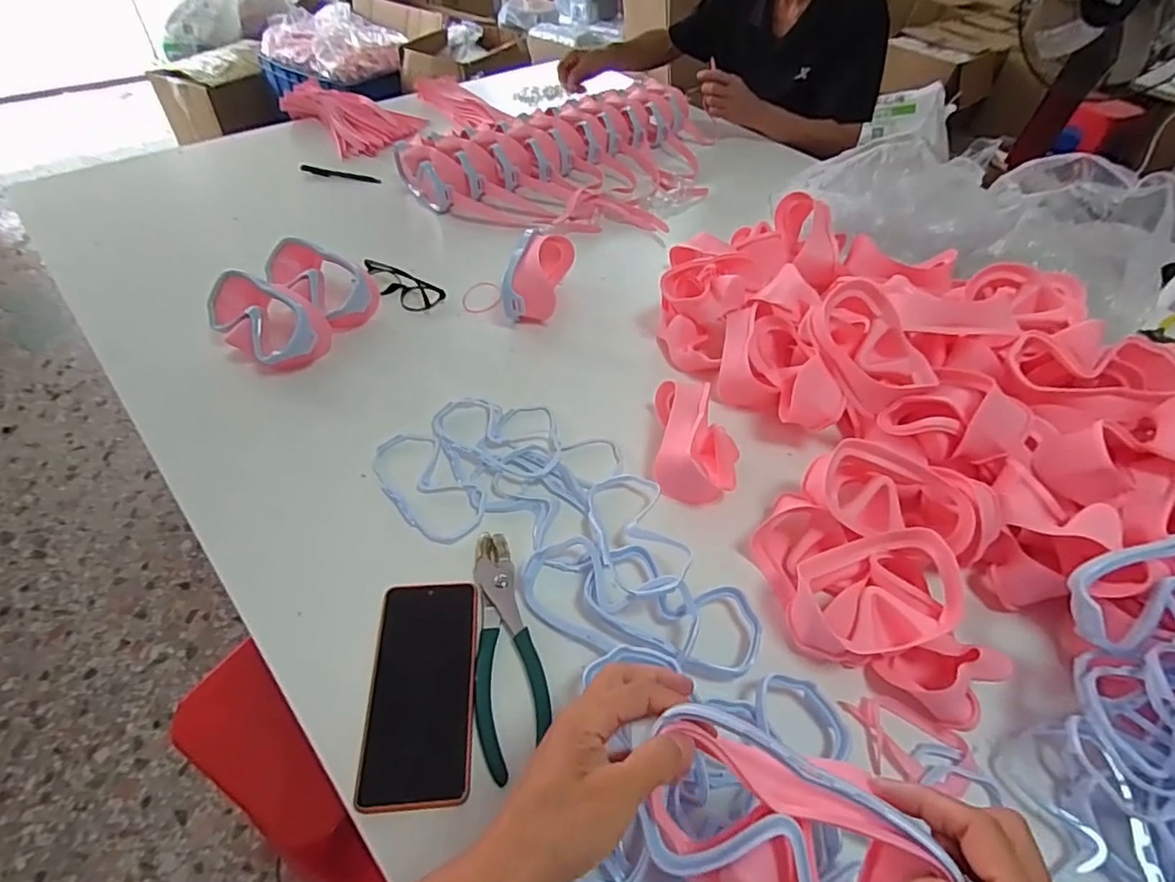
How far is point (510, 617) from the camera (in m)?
0.465
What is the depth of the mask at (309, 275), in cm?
73.0
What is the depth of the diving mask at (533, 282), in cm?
75.0
